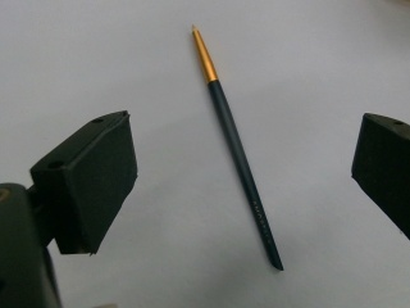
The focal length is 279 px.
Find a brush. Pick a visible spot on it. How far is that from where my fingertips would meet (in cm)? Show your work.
Where the fingertips would meet: pixel (242, 142), depth ≈ 10.8 cm
Brush: pixel (237, 146), depth ≈ 15.8 cm
Ahead = object depth − fingertip depth = 15.8 − 10.8 = 5.0 cm
Right of the fingertips ≈ 0.0 cm
Down from the fingertips ≈ 0.1 cm
Total distance = √(ahead² + right² + down²) = √(5.0² + 0.0² + 0.1²) = 5.0 cm
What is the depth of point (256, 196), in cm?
15.3
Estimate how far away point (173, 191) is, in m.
0.150
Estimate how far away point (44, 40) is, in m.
0.161
